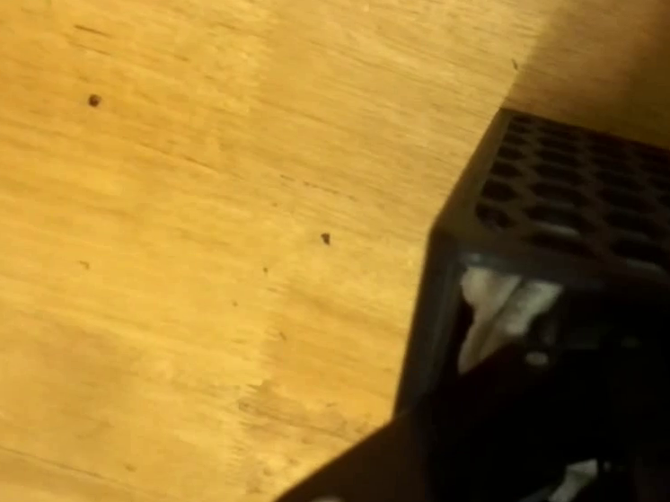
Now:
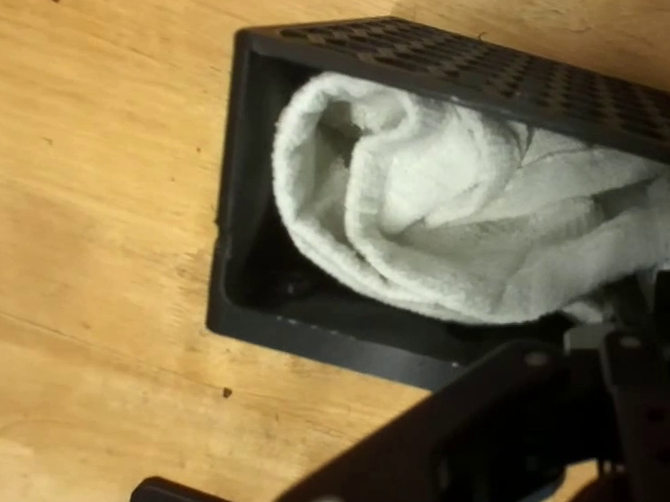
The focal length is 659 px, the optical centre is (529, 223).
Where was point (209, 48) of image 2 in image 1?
[279, 155]
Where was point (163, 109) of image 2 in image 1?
[223, 225]
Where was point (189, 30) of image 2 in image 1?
[255, 135]
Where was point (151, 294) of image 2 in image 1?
[207, 431]
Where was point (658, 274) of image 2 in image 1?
moved
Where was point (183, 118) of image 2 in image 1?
[247, 235]
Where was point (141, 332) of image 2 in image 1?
[195, 474]
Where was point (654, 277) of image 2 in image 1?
moved
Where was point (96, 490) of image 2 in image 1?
out of view
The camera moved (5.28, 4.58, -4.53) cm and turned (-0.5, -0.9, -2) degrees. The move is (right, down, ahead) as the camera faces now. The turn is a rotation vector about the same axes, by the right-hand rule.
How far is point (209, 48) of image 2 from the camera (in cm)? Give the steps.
Match in image 1: (279, 155)
Lens distortion: small
Without the rotation = (279, 155) rotated by (0.5, 0.9, 2) degrees = (293, 141)
Shift in y = 141 - 48 = 93 px
Pixels from centre = 141 - 223 = -82 px
Depth = (focal length * move down - pixels from centre * move ahead) / shift = (659 * 4.58 - (-82) * (-4.53)) / 93 = (3018.22 - 371.46) / 93 = 2646.76 / 93 = 28.5 cm
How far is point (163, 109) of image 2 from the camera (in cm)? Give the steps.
Match in image 1: (223, 225)
Lens distortion: small
Without the rotation = (223, 225) rotated by (0.5, 0.9, 2) degrees = (236, 209)
Shift in y = 209 - 109 = 100 px
Pixels from centre = 209 - 223 = -14 px
Depth = (focal length * move down - pixels from centre * move ahead) / shift = (659 * 4.58 - (-14) * (-4.53)) / 100 = (3018.22 - 63.42) / 100 = 2954.8 / 100 = 29.5 cm
